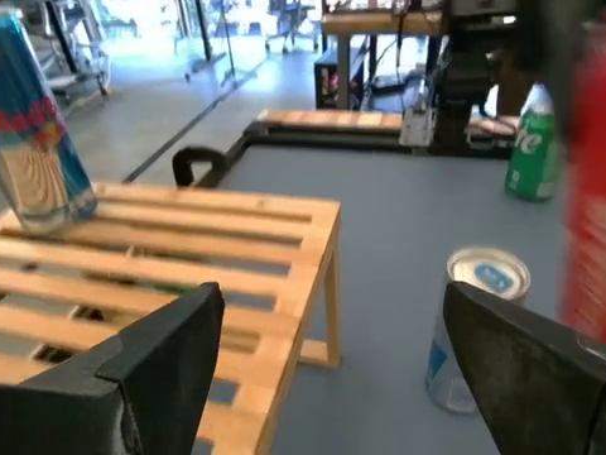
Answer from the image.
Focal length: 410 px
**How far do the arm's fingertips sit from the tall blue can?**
9.5 inches

